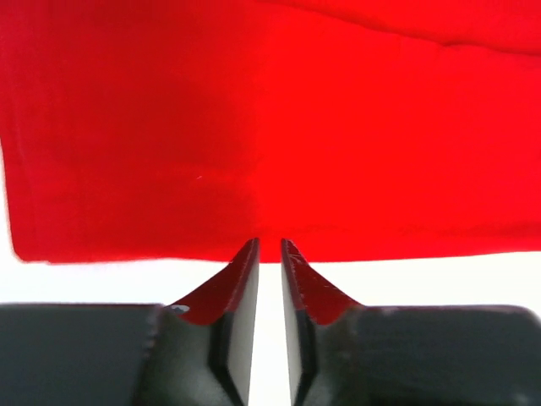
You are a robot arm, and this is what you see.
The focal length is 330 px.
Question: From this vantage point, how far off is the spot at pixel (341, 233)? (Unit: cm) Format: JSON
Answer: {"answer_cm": 18.9}

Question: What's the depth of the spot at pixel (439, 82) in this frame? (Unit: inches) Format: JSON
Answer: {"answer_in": 6.7}

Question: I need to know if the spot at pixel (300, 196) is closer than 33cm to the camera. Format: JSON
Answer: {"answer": true}

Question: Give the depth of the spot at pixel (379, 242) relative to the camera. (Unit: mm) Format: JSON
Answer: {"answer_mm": 196}

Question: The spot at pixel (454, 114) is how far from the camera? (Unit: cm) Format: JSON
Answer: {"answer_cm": 17.7}

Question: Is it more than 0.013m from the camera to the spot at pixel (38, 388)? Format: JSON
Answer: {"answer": true}

